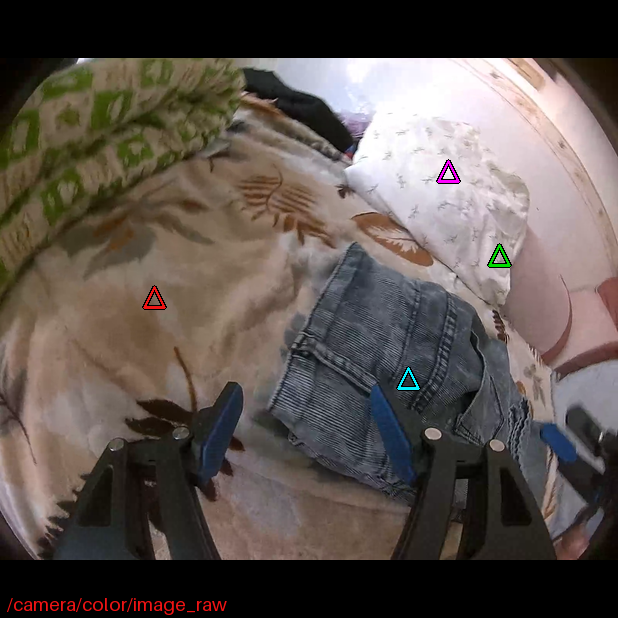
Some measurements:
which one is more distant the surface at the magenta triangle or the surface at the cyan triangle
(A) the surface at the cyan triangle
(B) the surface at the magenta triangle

B

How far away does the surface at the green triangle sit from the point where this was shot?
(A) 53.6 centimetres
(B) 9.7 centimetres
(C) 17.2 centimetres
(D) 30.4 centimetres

D

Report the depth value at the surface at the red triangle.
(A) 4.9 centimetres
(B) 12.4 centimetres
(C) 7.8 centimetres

B

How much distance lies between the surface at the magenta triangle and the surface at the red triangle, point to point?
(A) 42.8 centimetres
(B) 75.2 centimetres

A

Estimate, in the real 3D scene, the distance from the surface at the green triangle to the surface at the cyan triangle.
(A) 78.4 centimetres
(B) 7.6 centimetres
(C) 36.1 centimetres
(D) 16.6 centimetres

C

